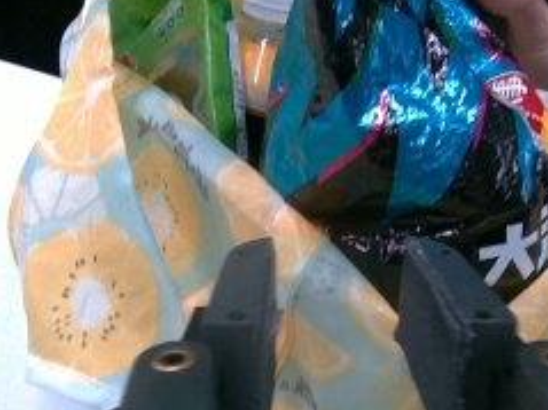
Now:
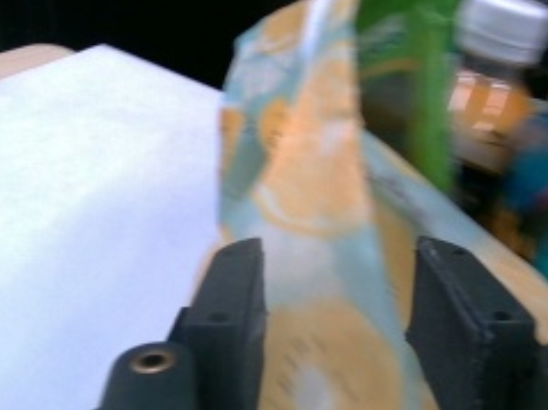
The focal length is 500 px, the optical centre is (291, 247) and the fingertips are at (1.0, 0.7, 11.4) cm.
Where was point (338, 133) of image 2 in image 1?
[101, 88]
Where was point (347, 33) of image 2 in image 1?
[105, 3]
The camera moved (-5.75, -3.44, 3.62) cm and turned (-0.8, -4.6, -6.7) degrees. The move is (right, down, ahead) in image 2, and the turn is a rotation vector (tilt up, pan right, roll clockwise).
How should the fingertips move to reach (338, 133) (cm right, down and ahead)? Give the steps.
Same point in image 1: (101, 88)
Lens distortion: small
Corrected for the turn = (101, 88) rotated by (0.8, 4.6, 6.7) degrees = (164, 66)
Shift in x = 164 - 338 = -174 px
Pixels from centre = 164 - 291 = -127 px
Depth = (focal length × move right - pixels from centre × move ahead) / shift = (500 × (-5.75) - (-127) × 3.62) / (-174) = (-2875 - (-459.74)) / (-174) = -2415.26 / (-174) = 13.9 cm
Right of the camera = (x - centre x) × depth / focal length = (338 - 291) × 13.9 / 500 = 1.3 cm
Down from the camera = (y - centre y) × depth / focal length = (133 - 247) × 13.9 / 500 = -3.2 cm
From the fingertips = (right, down, depth) - fingertips = (1.3, -3.2, 13.9) - (1.0, 0.7, 11.4) = (0.3, -3.9, 2.5) cm
Would closing now pinch that exact spot? no
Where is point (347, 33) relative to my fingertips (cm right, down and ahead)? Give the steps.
Same point in image 1: (105, 3)
Lens distortion: small
Corrected for the turn = (105, 3) rotated by (0.8, 4.6, 6.7) degrees = (178, -17)
Shift in x = 178 - 347 = -169 px
Pixels from centre = 178 - 291 = -113 px
Depth = (focal length × move right - pixels from centre × move ahead) / shift = (500 × (-5.75) - (-113) × 3.62) / (-169) = (-2875 - (-409.06)) / (-169) = -2465.94 / (-169) = 14.6 cm
Right of the camera = (x - centre x) × depth / focal length = (347 - 291) × 14.6 / 500 = 1.6 cm
Down from the camera = (y - centre y) × depth / focal length = (33 - 247) × 14.6 / 500 = -6.2 cm
From the fingertips = (right, down, depth) - fingertips = (1.6, -6.2, 14.6) - (1.0, 0.7, 11.4) = (0.6, -6.9, 3.2) cm
Would closing now pinch that exact spot? no
